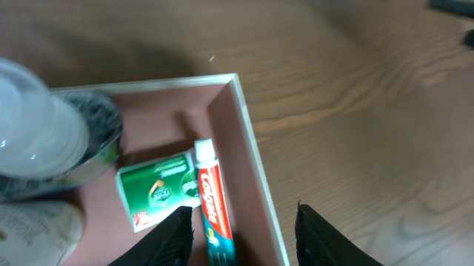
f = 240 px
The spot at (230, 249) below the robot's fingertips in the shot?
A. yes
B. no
A
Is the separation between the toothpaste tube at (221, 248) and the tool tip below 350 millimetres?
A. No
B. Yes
B
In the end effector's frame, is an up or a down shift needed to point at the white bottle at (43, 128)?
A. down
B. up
B
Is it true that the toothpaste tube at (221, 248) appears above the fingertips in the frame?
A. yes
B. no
B
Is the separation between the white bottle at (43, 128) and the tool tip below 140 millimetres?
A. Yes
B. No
A
